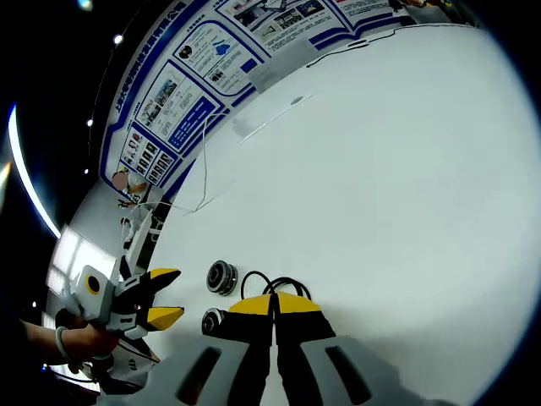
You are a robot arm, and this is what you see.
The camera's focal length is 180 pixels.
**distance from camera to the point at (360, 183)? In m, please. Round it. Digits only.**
0.16

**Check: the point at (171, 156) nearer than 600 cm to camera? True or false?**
true

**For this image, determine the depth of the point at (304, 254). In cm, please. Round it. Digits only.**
16

